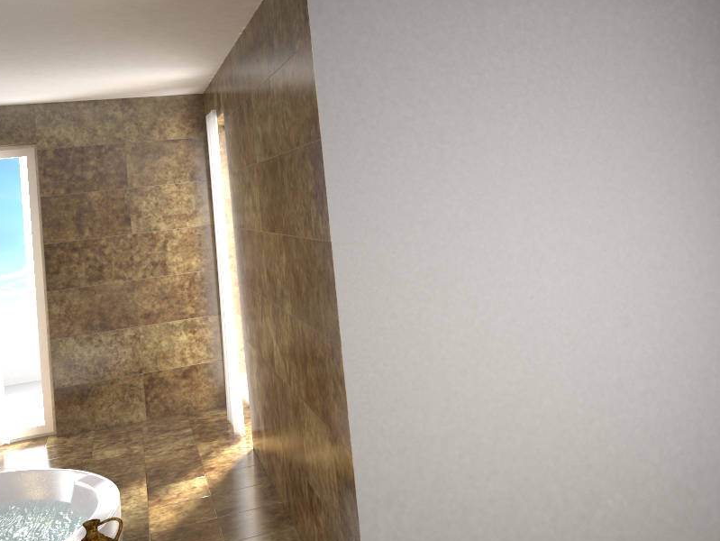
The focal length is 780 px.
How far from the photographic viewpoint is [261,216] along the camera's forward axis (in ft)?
13.4

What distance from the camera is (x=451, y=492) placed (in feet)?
9.57

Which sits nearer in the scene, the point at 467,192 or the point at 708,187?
the point at 467,192

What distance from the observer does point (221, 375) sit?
21.3 ft

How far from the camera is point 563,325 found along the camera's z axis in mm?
3005

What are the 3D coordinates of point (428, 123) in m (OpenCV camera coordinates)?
(0.25, -0.53, 2.80)

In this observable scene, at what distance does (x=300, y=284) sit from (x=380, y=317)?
2.03 feet

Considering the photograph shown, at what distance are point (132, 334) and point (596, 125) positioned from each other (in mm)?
4368

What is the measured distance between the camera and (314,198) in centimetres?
290

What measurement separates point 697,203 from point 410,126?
128cm

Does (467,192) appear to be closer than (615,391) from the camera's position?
Yes

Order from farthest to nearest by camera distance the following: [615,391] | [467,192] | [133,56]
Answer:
1. [133,56]
2. [615,391]
3. [467,192]

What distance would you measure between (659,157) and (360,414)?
1551 mm

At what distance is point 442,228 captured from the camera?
284cm

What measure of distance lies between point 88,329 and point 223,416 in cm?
122

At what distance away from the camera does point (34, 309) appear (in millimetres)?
8489

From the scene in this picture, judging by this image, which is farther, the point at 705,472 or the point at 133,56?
the point at 133,56

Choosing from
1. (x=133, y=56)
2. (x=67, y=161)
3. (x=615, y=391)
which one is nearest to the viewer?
(x=615, y=391)

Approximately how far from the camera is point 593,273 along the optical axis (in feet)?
9.94

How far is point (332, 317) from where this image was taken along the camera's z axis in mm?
2834

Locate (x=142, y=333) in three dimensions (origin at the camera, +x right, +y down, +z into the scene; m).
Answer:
(-1.68, 0.46, 6.30)

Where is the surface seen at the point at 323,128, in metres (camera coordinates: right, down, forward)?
(-0.13, -0.49, 2.69)

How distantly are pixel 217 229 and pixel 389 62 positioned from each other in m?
3.27
